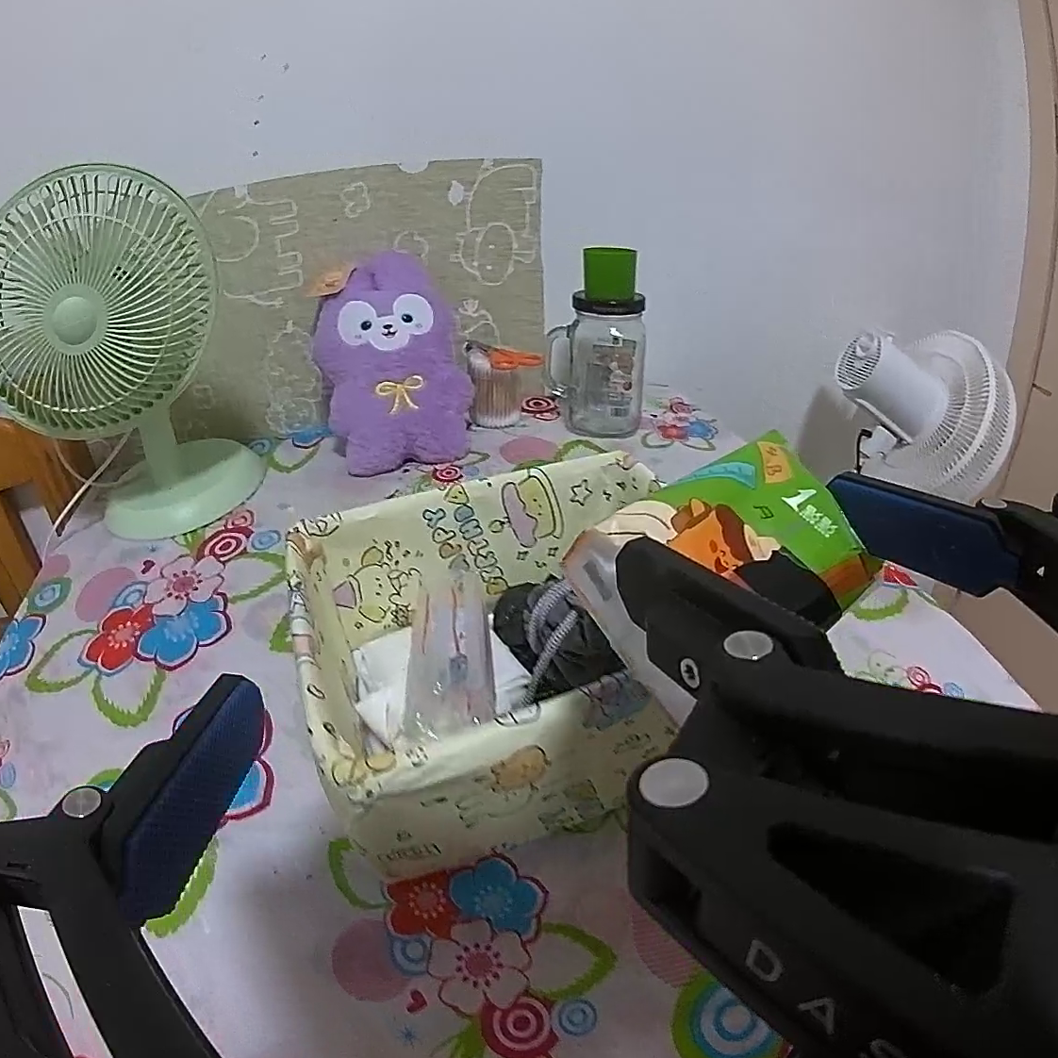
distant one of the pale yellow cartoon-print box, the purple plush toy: purple plush toy
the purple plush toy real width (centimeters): 12.6
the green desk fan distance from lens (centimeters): 30.6
